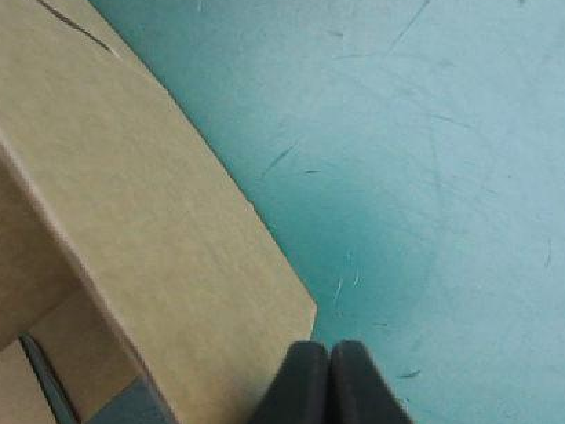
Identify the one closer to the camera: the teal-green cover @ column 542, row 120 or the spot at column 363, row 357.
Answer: the spot at column 363, row 357
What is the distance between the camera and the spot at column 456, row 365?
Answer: It's roughly 0.271 m from the lens.
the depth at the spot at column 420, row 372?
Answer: Depth: 0.272 m.
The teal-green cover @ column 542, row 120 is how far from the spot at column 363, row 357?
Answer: Close to 0.186 m.
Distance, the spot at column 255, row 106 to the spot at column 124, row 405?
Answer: About 0.130 m apart.
